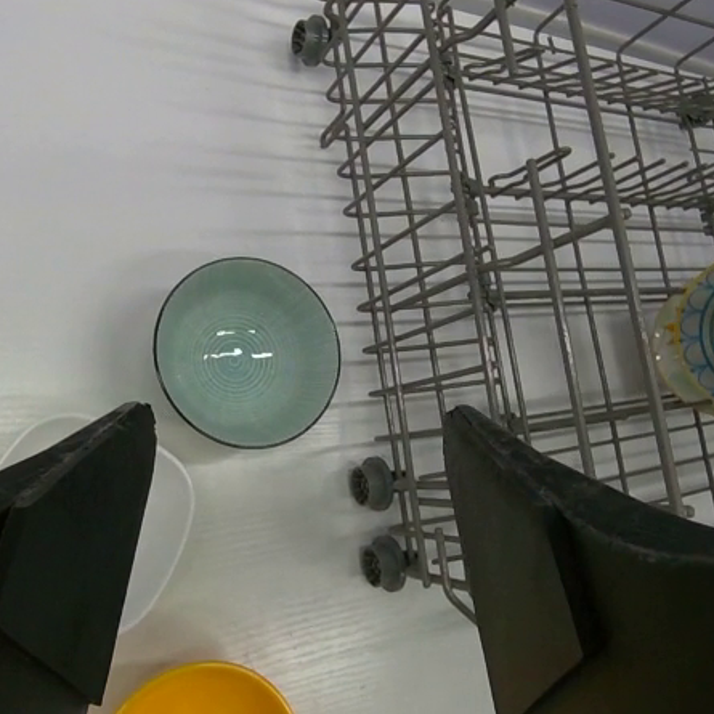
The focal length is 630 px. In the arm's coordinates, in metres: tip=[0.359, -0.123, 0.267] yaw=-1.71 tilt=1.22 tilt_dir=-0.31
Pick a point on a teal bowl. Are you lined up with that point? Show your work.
Teal bowl: pixel (247, 360)
Going straight down, the gripper lands at: (133, 483)
Gap right in the image: about 0.062 m
Gap up in the image: about 0.077 m
Image right, in the arm's axes = (cos(yaw), sin(yaw)) = (cos(-1.71), sin(-1.71)) = (-0.139, -0.990)
Image up, in the arm's axes = (-sin(yaw), cos(yaw)) = (0.990, -0.139)
Move = gap right * image right + gap up * image up = 0.062 * (-0.139, -0.990) + 0.077 * (0.990, -0.139) = (0.068, -0.072) m
Target = tip + move = (0.359, -0.123) + (0.068, -0.072) = (0.427, -0.195) m
Distance to move = sqrt(0.068^2 + (-0.072)^2) = 0.099 m
Lined up (within 0.02 m)? 0.099 >= 0.02, so no
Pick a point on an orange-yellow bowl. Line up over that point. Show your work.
Orange-yellow bowl: pixel (204, 689)
Going straight down, the gripper lands at: (133, 483)
Gap right in the image: about 0.039 m
Gap up in the image: about -0.109 m
Image right, in the arm's axes = (cos(yaw), sin(yaw)) = (cos(-1.71), sin(-1.71)) = (-0.139, -0.990)
Image up, in the arm's axes = (-sin(yaw), cos(yaw)) = (0.990, -0.139)
Move = gap right * image right + gap up * image up = 0.039 * (-0.139, -0.990) + (-0.109) * (0.990, -0.139) = (-0.113, -0.023) m
Target = tip + move = (0.359, -0.123) + (-0.113, -0.023) = (0.246, -0.146) m
Distance to move = sqrt((-0.113)^2 + (-0.023)^2) = 0.115 m
Lined up to begin with (within 0.02 m)? 0.115 >= 0.02, so no
